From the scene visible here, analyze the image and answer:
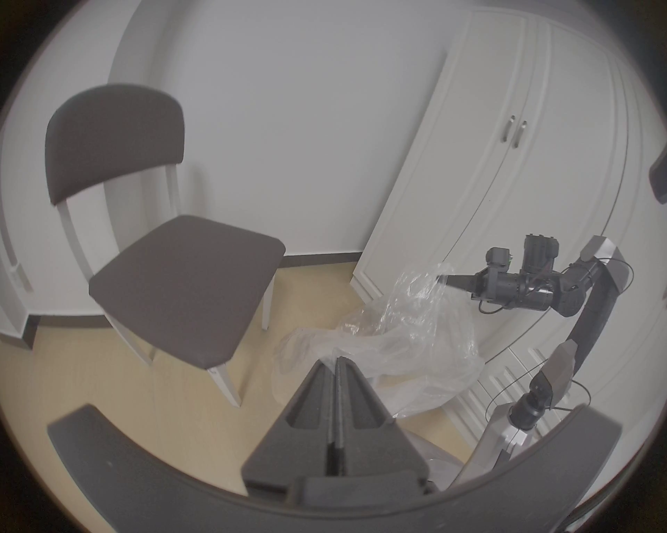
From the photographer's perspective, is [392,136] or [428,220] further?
[392,136]

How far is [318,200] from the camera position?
0.902 metres

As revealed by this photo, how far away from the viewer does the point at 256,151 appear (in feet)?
1.990

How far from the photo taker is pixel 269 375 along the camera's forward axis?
22.92 inches

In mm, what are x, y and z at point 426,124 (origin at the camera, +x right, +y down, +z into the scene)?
(409, -626, 600)

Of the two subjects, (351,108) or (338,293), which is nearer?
(351,108)

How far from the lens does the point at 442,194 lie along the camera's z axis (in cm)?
61.4

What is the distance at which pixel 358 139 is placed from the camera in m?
0.768

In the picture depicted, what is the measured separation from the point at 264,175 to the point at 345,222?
55.9 centimetres

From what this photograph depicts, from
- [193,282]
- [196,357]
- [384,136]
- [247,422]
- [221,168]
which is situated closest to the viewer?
[196,357]

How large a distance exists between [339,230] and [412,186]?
52.1cm

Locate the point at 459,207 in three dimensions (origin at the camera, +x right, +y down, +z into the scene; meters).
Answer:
(0.471, -0.223, 0.566)

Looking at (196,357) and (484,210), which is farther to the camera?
(484,210)

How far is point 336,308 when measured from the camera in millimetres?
966

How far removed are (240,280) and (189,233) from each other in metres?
0.228

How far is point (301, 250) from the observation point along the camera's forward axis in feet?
3.526

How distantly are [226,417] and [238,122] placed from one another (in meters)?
1.016

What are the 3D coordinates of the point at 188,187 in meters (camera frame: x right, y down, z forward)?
(-0.567, -0.312, 0.550)

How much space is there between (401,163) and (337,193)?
18.49 inches

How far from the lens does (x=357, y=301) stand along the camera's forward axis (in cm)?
106.7

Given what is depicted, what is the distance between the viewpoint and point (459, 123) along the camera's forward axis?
1.594 ft

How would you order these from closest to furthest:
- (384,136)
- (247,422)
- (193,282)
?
(193,282) → (247,422) → (384,136)

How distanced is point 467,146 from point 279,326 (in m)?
1.064
